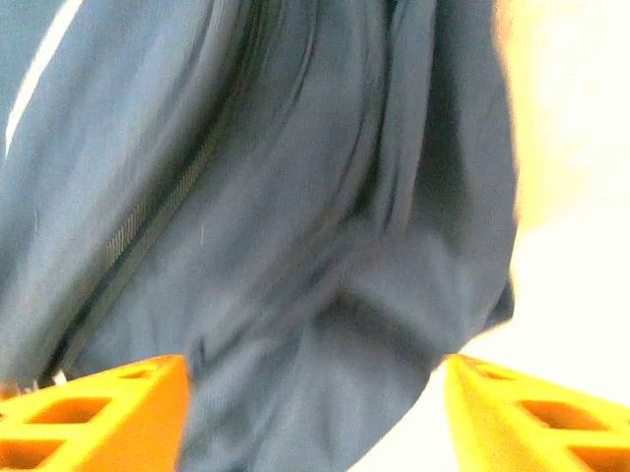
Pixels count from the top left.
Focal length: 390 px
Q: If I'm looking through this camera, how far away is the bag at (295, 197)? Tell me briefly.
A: Roughly 5 in from the viewpoint.
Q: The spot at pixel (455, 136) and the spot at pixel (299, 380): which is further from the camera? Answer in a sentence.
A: The spot at pixel (299, 380), it's more distant.
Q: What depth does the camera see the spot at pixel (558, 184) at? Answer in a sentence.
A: The depth is 5 in.
